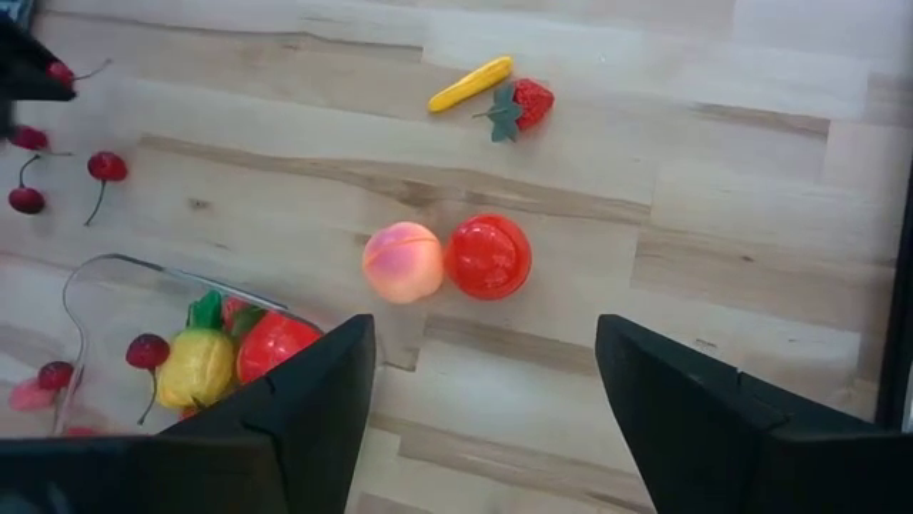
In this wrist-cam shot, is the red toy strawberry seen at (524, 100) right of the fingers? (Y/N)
Y.
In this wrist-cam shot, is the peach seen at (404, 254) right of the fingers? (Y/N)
N.
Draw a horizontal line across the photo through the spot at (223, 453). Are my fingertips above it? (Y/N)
Y.
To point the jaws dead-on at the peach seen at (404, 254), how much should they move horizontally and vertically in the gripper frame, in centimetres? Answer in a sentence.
The sideways and vertical offset from the gripper's axis to the peach seen at (404, 254) is 4 cm to the left and 5 cm down.
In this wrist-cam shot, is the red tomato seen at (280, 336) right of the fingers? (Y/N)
N.
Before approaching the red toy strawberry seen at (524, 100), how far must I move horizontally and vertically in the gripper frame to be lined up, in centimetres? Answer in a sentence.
The alignment correction needed for the red toy strawberry seen at (524, 100) in the tool frame is 3 cm to the right and 4 cm up.
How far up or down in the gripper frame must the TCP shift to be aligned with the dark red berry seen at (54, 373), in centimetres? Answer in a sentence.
The gripper's vertical error to the dark red berry seen at (54, 373), expressed in its own frame, is 15 cm down.
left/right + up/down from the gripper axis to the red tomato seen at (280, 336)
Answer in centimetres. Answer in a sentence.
In the gripper's own frame, pointing the fingers straight at the red tomato seen at (280, 336) calls for a shift of 12 cm to the left and 9 cm down.
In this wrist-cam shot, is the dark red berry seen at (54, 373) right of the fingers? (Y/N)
N.
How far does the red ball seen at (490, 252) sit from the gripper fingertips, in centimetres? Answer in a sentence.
The gap between the jaw tips and the red ball seen at (490, 252) is about 18 cm.
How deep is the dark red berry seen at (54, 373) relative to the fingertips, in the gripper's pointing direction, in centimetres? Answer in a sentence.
Counting only the direction the gripper points, the dark red berry seen at (54, 373) is ahead of the jaw tips by 20 cm.
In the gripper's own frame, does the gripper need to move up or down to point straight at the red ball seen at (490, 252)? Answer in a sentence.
In the gripper frame, the vertical direction toward the red ball seen at (490, 252) is down.
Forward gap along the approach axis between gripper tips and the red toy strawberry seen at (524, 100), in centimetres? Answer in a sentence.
The forward distance from the fingertips along the tool axis to the red toy strawberry seen at (524, 100) is 22 cm.
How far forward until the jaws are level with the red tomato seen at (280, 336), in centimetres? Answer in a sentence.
The forward offset of the red tomato seen at (280, 336) from the gripper's fingertips along the gripper's axis is 16 cm.
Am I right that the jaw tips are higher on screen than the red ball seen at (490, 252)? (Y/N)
N.
